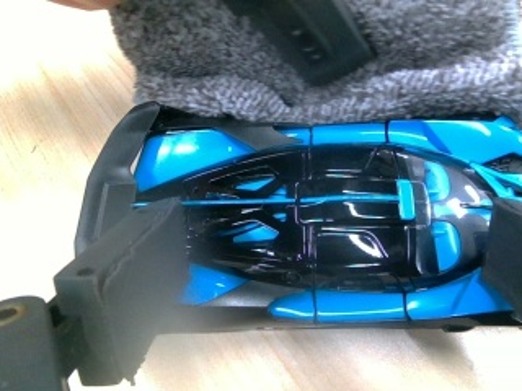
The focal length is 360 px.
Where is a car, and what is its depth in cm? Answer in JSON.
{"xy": [338, 209], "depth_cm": 9.4}
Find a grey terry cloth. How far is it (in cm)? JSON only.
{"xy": [446, 70], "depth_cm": 11.3}
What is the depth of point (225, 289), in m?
0.095
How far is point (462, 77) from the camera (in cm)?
11.2
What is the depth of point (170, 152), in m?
0.108
